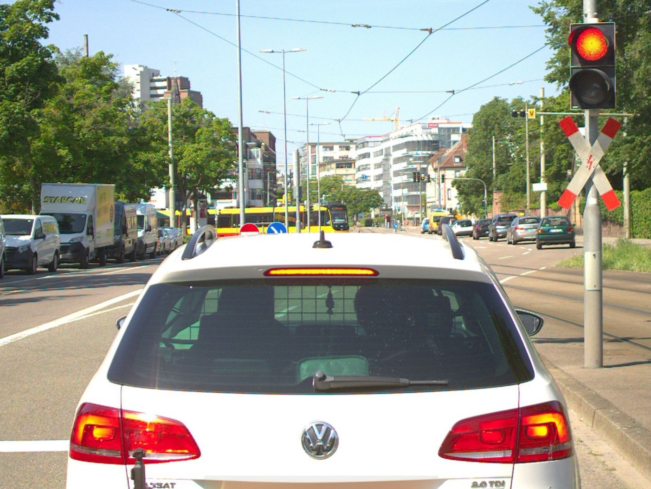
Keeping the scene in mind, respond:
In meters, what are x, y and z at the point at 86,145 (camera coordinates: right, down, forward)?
(-9.78, -4.00, 65.32)

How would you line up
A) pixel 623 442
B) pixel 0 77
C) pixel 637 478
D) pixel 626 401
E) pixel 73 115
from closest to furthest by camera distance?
pixel 637 478
pixel 623 442
pixel 626 401
pixel 0 77
pixel 73 115

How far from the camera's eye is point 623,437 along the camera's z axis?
33.8 ft

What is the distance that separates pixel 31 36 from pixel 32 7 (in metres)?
1.16

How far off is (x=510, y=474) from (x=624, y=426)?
572 centimetres

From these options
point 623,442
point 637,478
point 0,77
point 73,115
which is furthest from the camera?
point 73,115

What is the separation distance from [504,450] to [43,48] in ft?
175

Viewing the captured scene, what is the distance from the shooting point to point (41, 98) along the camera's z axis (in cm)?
5661

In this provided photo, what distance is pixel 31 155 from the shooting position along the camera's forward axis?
63.3 metres

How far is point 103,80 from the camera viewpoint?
72.8 meters

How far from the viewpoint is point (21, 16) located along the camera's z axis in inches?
2225

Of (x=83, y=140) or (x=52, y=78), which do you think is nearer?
(x=52, y=78)

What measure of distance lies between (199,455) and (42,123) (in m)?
51.7

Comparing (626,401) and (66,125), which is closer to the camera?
(626,401)

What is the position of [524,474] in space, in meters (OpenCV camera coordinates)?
(0.60, 0.69, 4.77)

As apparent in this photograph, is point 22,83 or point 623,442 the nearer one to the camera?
point 623,442

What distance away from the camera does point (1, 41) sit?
57.2 metres

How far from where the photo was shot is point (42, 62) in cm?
5549

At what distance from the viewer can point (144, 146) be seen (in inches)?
2956

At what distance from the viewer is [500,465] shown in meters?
4.71

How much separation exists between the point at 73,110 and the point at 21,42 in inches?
314

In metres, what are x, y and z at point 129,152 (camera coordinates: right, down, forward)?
(-9.22, -4.30, 75.14)

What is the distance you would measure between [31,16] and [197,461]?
53.1 m
